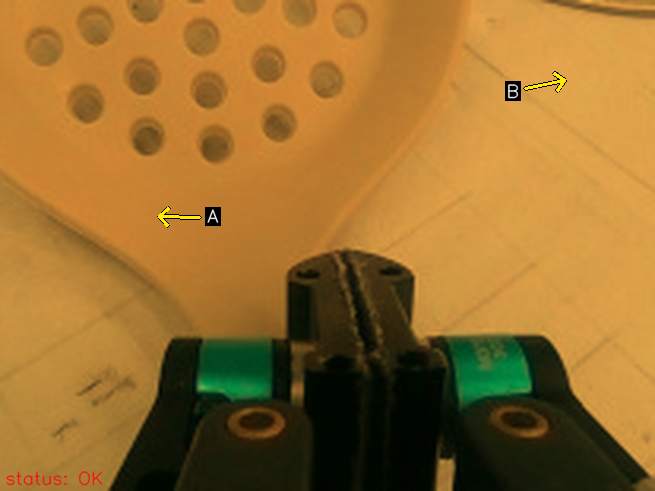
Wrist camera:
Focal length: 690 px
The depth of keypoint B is 164 millimetres.
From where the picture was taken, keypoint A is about 112 millimetres away.
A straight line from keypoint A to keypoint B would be 102 millimetres long.
